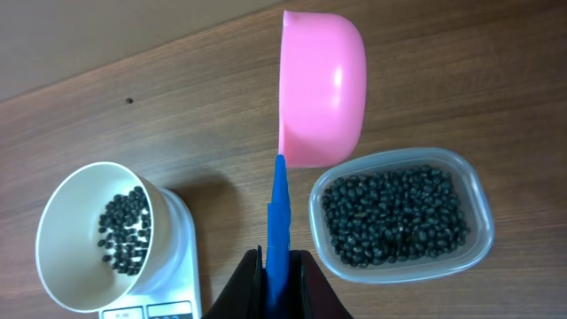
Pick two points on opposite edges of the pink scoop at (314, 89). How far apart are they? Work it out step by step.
True size: about 3.3 cm
Edge pixels: (280, 88), (365, 91)
Apparent size = sqrt((365 - 280)^2 + (91 - 88)^2) = 85 px
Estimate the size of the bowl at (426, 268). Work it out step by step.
True size: about 16.1 cm
Edge pixels: (312, 231), (487, 202)
Apparent size = sqrt((487 - 312)^2 + (231 - 202)^2) = 177 px
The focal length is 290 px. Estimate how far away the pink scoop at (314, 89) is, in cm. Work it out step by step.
Depth = focal length * true size / apparent size = 290 * 3.3 / 85 = 11.3 cm
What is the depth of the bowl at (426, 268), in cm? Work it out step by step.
Depth = focal length * true size / apparent size = 290 * 16.1 / 177 = 26.4 cm
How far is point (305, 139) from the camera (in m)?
0.11
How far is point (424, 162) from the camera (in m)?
0.29
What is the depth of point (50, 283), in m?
0.33
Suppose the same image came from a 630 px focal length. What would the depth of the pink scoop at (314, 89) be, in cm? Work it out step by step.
Depth = focal length * true size / apparent size = 630 * 3.3 / 85 = 24.5 cm
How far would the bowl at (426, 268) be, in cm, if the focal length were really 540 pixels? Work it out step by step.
Depth = focal length * true size / apparent size = 540 * 16.1 / 177 = 49.1 cm
